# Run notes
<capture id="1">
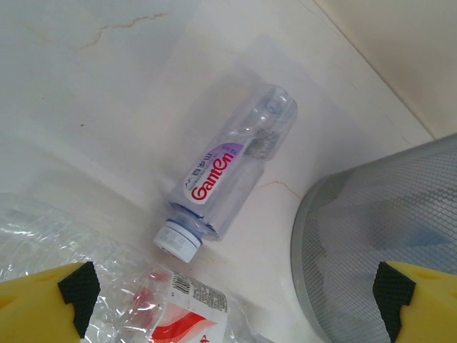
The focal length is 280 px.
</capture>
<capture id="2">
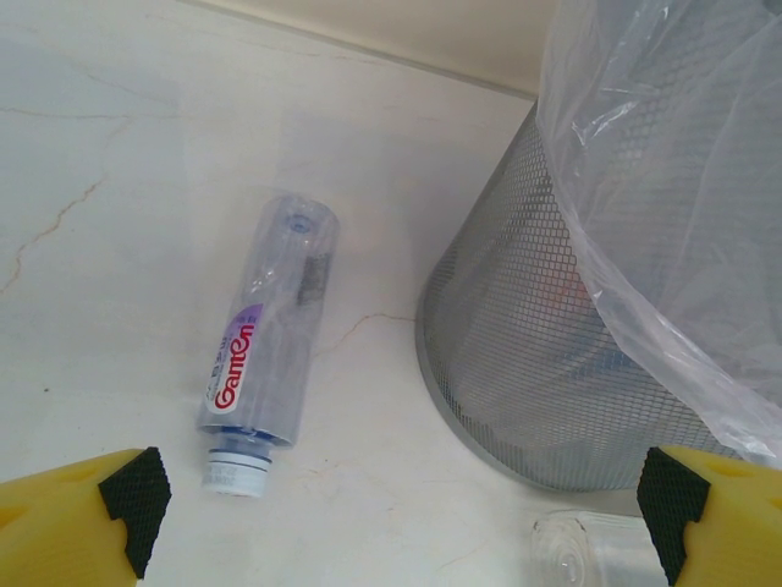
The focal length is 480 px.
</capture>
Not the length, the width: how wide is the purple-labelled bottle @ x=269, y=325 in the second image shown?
5.2cm wide.
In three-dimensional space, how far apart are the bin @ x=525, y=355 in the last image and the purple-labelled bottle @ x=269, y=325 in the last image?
Estimated: 14.3cm.
